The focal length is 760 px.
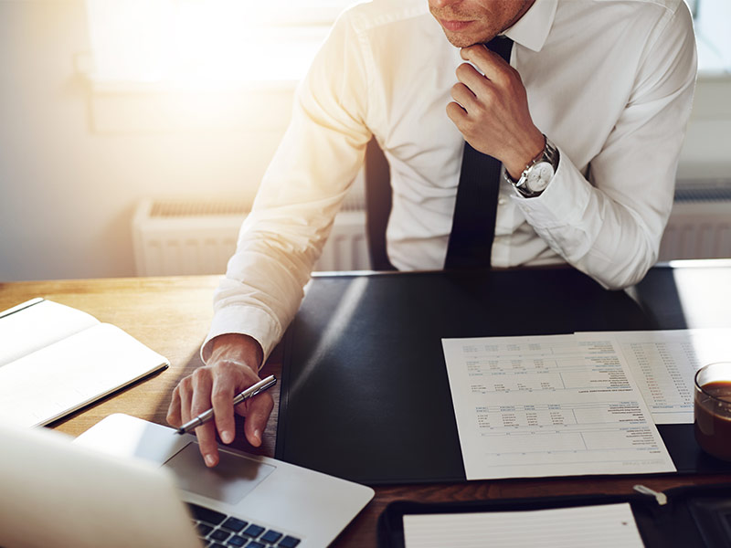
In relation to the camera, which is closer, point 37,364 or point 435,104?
point 37,364

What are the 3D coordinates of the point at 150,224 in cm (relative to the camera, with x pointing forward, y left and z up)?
(191, 54, 13)

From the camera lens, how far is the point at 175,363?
1.05m

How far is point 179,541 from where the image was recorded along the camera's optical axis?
22.5 inches

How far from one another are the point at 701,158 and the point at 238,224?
4.16 feet

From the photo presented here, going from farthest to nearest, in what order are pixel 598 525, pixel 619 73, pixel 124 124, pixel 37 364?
pixel 124 124
pixel 619 73
pixel 37 364
pixel 598 525

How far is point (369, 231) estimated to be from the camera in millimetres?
1562

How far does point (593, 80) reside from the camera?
4.11 ft

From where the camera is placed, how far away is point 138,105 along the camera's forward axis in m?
1.91

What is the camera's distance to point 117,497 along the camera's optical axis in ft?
1.81

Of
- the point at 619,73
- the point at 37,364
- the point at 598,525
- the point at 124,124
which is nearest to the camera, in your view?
the point at 598,525

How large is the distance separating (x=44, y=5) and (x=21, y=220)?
1.82 ft

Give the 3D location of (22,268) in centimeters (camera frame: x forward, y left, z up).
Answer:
(205, 93, 1)

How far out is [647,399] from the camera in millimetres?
924

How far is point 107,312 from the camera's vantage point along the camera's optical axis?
1.19 meters

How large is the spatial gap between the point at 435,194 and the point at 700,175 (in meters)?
1.07

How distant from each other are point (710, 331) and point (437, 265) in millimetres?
534

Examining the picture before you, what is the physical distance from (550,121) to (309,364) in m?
0.61

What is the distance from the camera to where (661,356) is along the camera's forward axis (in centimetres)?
101

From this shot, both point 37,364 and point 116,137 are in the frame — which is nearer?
point 37,364

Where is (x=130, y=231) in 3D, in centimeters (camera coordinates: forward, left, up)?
(207, 64, 12)

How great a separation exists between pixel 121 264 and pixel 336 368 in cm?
127
